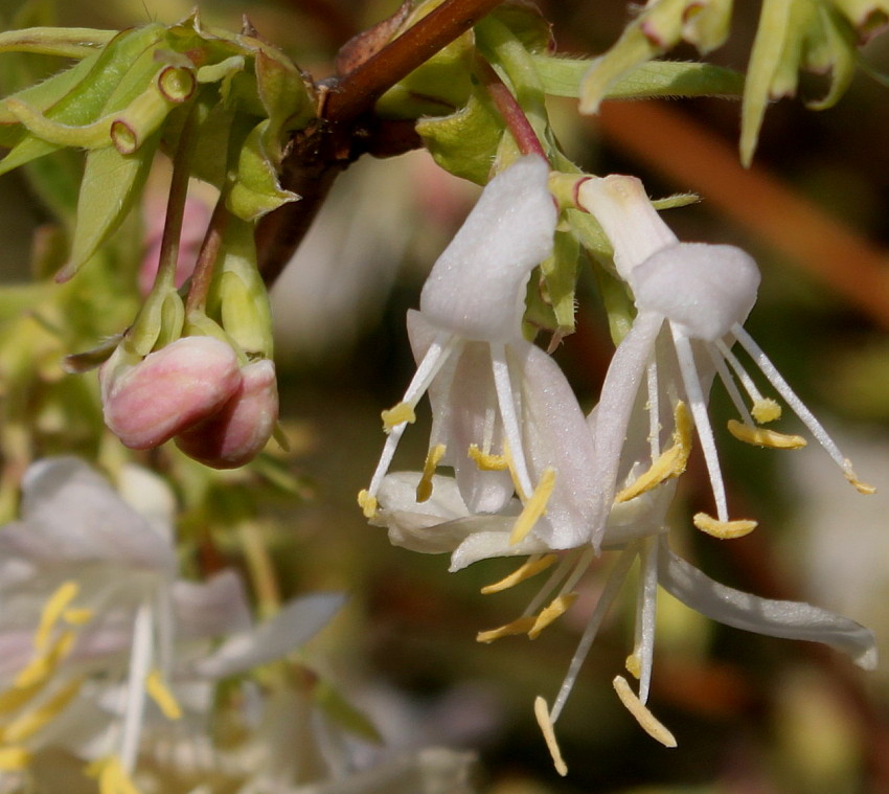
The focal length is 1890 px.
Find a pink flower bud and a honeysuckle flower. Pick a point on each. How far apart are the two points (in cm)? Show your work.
Pink flower bud: pixel (167, 389), depth ≈ 7.0 cm
Honeysuckle flower: pixel (575, 563), depth ≈ 7.9 cm
Offset in the image plane ≈ 1.7 cm
Depth offset = 7.9 − 7.0 = 0.9 cm
Distance = √(offset in the image plane² + depth offset²) = √(1.7² + 0.9²) = 1.9 cm
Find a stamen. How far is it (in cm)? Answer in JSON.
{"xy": [702, 420], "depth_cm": 7.0}
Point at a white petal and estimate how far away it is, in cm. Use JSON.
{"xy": [765, 611], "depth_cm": 7.6}
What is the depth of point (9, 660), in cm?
9.6
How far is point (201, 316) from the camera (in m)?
0.074
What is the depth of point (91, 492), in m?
0.093
